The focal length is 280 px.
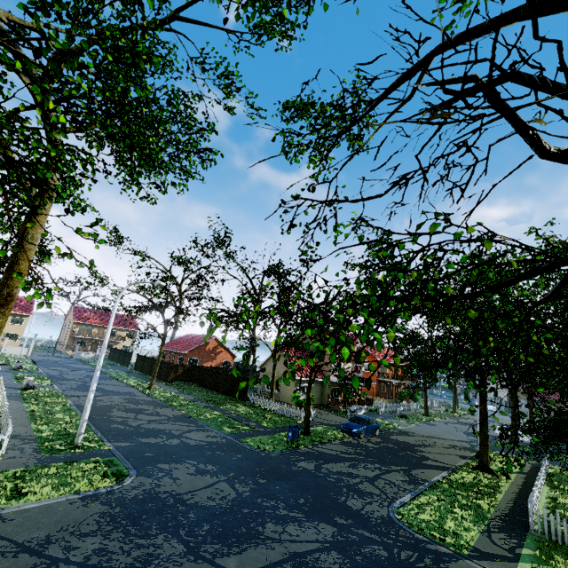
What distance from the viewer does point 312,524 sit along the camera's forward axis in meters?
10.2

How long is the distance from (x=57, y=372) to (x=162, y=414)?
862 inches

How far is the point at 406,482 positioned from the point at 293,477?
6.36 metres

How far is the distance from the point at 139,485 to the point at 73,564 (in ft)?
14.0

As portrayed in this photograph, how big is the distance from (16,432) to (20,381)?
1634 cm

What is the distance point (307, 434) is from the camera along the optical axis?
21297mm

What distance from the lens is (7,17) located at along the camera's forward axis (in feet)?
35.8

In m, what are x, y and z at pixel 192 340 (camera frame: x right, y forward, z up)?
(-16.99, 52.53, -10.42)

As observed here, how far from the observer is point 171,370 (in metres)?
37.2

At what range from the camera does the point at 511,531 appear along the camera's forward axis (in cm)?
1150

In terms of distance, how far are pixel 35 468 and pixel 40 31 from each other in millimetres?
14491

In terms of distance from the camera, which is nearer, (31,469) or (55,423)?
(31,469)

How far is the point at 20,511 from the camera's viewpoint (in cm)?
877

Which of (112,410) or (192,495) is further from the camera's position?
(112,410)

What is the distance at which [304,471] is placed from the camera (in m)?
14.8

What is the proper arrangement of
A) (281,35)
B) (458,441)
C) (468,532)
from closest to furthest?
(468,532), (281,35), (458,441)

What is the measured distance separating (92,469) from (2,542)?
4556mm

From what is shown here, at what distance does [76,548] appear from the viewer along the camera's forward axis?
24.9 ft

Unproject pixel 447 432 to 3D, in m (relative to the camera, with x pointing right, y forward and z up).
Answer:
(17.37, 30.12, -15.77)

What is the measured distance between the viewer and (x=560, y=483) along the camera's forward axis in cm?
1800

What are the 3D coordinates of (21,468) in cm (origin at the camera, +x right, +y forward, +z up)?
(-1018, 1102, -715)

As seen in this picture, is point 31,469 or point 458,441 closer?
point 31,469

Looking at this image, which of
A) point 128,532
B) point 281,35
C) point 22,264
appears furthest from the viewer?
point 281,35
